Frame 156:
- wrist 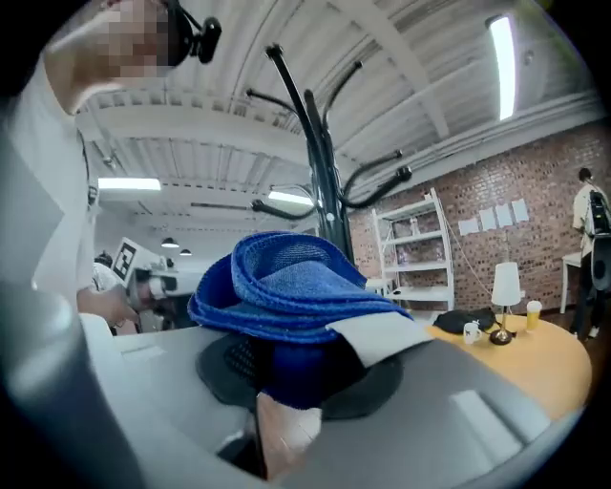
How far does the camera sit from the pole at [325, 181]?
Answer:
around 0.8 ft
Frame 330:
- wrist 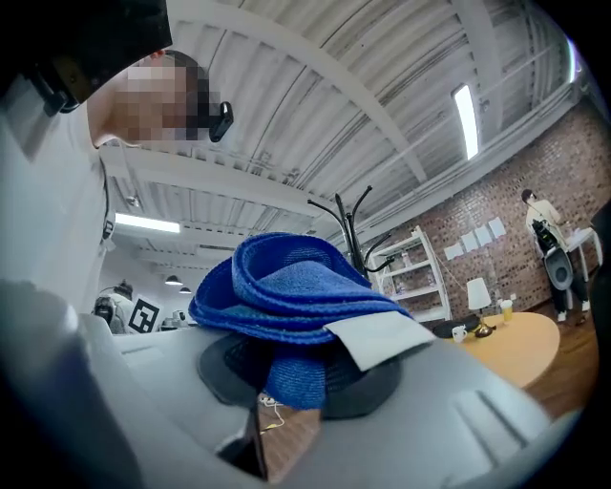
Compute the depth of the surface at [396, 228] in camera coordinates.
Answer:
around 8.6 ft
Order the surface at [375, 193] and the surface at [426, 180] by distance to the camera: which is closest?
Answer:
the surface at [426, 180]
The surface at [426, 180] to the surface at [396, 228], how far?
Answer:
around 3.5 ft
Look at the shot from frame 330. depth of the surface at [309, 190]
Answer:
around 7.4 ft
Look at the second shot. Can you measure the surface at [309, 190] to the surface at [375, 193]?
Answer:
around 4.3 ft
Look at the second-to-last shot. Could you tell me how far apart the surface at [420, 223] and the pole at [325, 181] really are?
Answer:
around 8.4 ft
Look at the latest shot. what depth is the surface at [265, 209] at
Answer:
around 8.3 ft
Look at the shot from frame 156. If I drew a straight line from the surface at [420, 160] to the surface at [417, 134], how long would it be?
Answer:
around 1.4 ft
